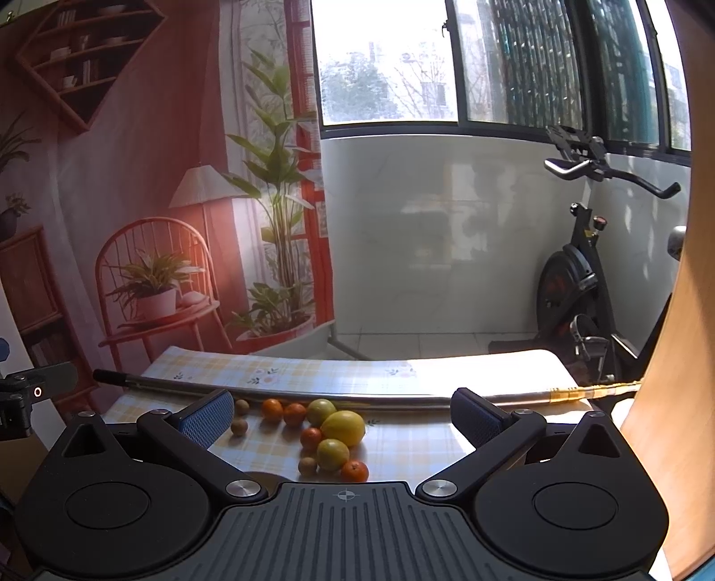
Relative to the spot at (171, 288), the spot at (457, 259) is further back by 19.2 inches.
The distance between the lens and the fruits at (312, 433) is 18.7 inches.
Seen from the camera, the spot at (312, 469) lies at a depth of 17.1 inches.
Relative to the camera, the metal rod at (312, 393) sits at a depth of 22.1 inches.
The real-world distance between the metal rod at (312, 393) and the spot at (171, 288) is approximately 28.7 inches.
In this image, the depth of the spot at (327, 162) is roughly 55.0 inches.
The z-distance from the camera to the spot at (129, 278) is 36.3 inches.
